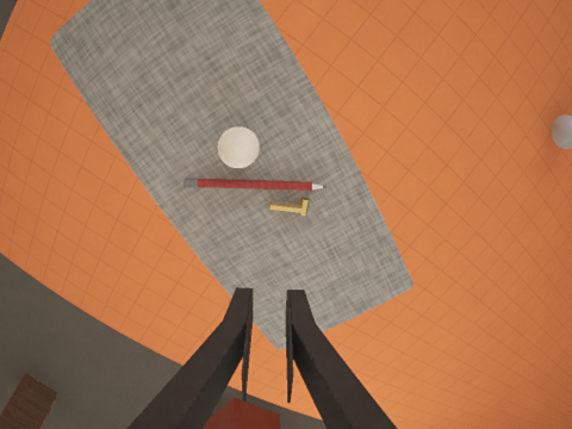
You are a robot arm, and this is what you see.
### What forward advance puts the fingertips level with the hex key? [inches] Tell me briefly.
10 inches more.

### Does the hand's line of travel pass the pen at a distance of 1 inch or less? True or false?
false

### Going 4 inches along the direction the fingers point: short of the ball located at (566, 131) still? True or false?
true

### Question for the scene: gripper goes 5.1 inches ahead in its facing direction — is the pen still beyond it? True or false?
true

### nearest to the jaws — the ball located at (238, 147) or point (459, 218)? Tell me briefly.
Closer one's the ball located at (238, 147).

